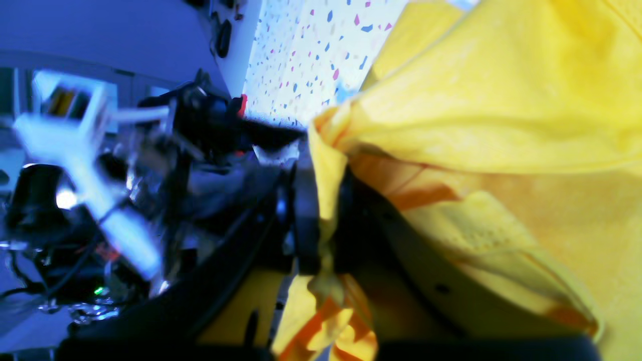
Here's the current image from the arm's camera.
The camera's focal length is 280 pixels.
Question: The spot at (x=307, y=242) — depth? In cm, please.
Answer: 9.2 cm

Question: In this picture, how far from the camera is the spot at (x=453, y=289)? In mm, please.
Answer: 54 mm

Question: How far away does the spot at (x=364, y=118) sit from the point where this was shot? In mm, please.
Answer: 113 mm

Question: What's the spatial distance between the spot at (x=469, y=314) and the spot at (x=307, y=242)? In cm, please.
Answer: 5.4 cm

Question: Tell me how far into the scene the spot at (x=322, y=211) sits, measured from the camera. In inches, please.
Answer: 3.6 in

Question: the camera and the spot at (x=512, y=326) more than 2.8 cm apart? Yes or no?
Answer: yes

